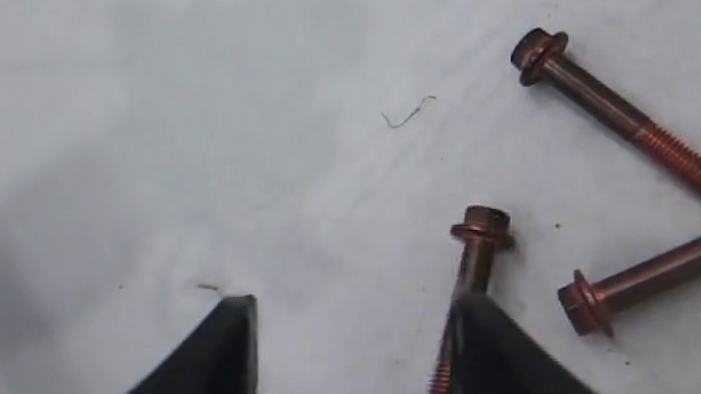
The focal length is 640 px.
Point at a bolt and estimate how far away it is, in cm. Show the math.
Location: (537, 55)
Edges: (521, 39), (699, 195)
Span in pixels = sqrt((699 - 521)^2 + (195 - 39)^2) = 237 px
Actual span ≈ 7.0 cm
Depth = focal length * actual span / span in pixels = 640 * 7.0 / 237 = 18.9 cm
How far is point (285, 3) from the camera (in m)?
0.265
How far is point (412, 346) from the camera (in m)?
0.216
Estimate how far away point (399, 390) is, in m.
0.215
